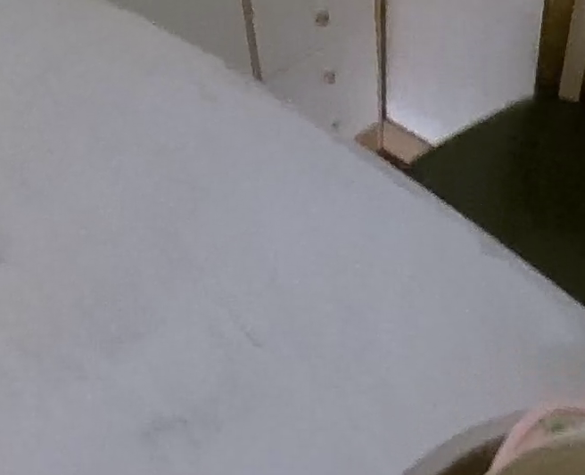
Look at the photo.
direct distance the surface at 79,192–the surface at 210,46: 69 centimeters
the surface at 79,192 vs the surface at 309,14 farther: The surface at 309,14
3D distance between the surface at 321,51 and the surface at 142,411: 104 centimeters
the surface at 310,301 distance from the surface at 286,178: 10 centimeters
depth to the surface at 310,301: 36 centimeters
